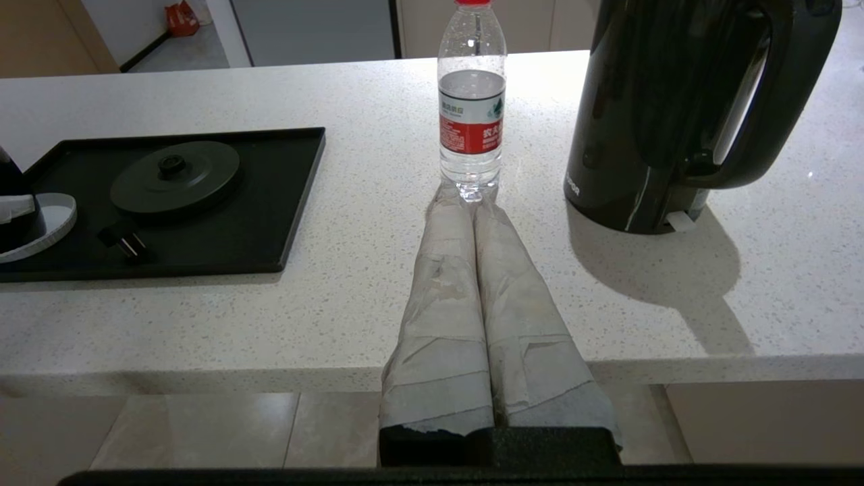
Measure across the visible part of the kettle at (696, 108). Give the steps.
Actual size ≈ 15.3 cm
Opposite edges: (583, 86), (791, 127)
Size in pixels = √((791 − 583)² + (127 − 86)²) = 212 px
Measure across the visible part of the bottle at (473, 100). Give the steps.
Actual size ≈ 5.7 cm
Opposite edges: (439, 100), (503, 100)
Size in pixels = 503 − 439 = 64 px
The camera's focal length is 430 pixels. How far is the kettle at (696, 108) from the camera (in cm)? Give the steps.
Depth = focal length × actual size / size in pixels = 430 × 15.3 / 212 = 31.0 cm
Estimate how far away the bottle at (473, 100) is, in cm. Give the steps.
Depth = focal length × actual size / size in pixels = 430 × 5.7 / 64 = 38.3 cm
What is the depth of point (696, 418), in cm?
96.0
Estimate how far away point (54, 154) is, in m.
0.543
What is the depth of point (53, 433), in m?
1.057
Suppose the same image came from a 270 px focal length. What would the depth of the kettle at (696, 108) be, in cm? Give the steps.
Depth = focal length × actual size / size in pixels = 270 × 15.3 / 212 = 19.5 cm
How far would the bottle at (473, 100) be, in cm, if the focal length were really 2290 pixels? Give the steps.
Depth = focal length × actual size / size in pixels = 2290 × 5.7 / 64 = 204.0 cm
